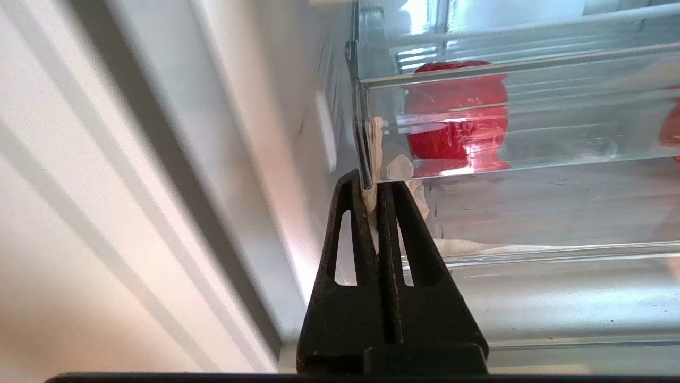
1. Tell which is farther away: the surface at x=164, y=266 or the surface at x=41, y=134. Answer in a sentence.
The surface at x=164, y=266 is the farther one.
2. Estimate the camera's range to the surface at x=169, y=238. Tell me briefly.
About 22 centimeters from the camera.
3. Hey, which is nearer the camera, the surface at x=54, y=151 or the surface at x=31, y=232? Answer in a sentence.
The surface at x=54, y=151 is closer to the camera.
